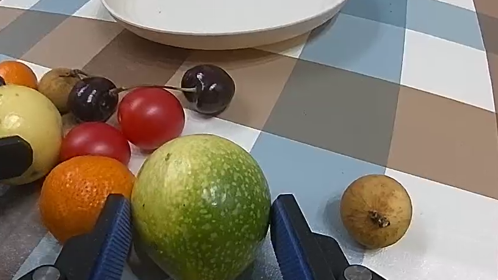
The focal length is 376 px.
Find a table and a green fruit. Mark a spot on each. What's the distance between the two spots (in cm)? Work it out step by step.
Table: at (451, 94), depth: about 20.2 cm
Green fruit: at (201, 211), depth: about 10.7 cm
Difference in the image plane: about 16.7 cm
Depth difference = 20.2 - 10.7 = 9.5 cm
Total distance = sqrt(difference in the image plane^2 + depth difference^2) = sqrt(16.7^2 + 9.5^2) = 19.2 cm
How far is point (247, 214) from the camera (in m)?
0.11
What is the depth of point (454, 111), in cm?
19.2
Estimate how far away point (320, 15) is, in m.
0.23
